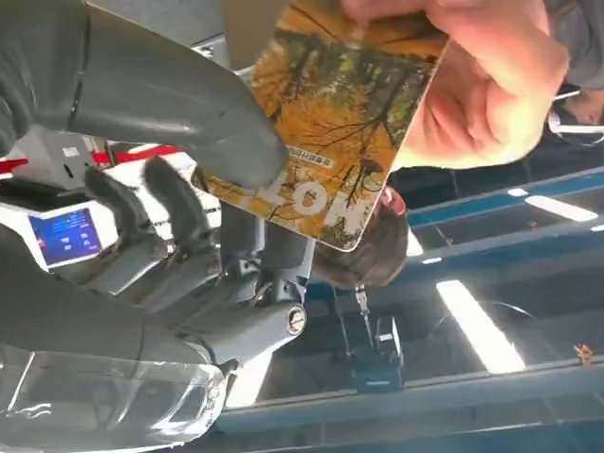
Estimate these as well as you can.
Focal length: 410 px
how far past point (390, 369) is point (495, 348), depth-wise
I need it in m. The gap is 0.41 m.
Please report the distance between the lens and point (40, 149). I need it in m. It's roughly 1.17 m from the lens.
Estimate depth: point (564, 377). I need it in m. I'd say 2.21 m.
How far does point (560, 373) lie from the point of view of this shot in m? The camera is 2.21 m from point (560, 373).
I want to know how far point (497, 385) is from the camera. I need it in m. About 2.27 m from the camera.
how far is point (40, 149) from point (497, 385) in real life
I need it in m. Best guess: 2.41 m.
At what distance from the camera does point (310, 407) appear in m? 2.43 m from the camera.
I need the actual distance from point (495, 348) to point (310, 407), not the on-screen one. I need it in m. roughly 1.20 m
